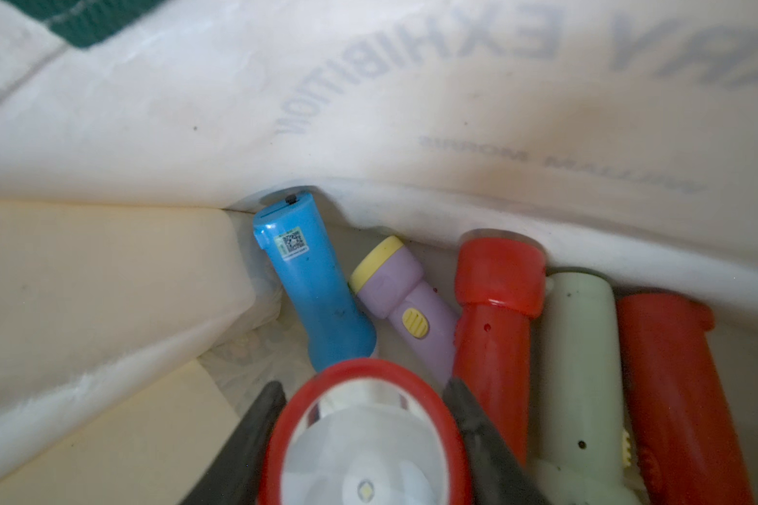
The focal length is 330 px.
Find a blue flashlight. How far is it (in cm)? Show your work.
Pixel: (290, 233)
Edges: (288, 294), (340, 270)
Apparent size = √((340 − 288)² + (294 − 270)²) = 57 px
Real size ≈ 3.3 cm
Depth = focal length × real size ÷ apparent size = 330 × 3.3 ÷ 57 = 19.1 cm
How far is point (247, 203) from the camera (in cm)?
18.5
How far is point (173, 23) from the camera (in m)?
0.063
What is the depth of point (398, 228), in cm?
20.1
